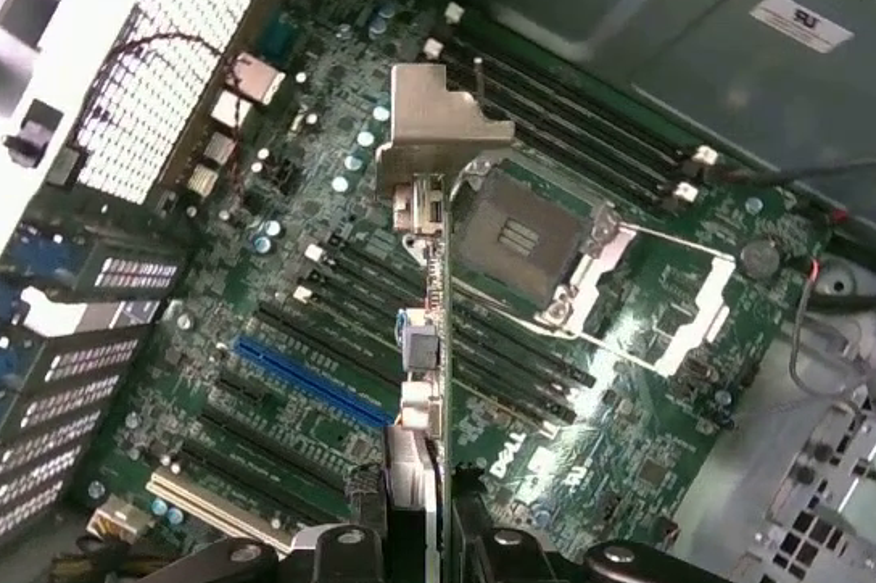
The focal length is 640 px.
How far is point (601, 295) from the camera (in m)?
0.317
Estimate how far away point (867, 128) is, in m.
0.248
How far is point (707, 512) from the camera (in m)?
0.344
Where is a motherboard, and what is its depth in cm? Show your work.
Location: (627, 289)
Opposite edges: (175, 207), (708, 451)
Size in pixels = √((708 − 175)² + (451 − 207)²) = 586 px
Physical size ≈ 30.0 cm
Depth = focal length × physical size / size in pixels = 640 × 30.0 / 586 = 32.8 cm
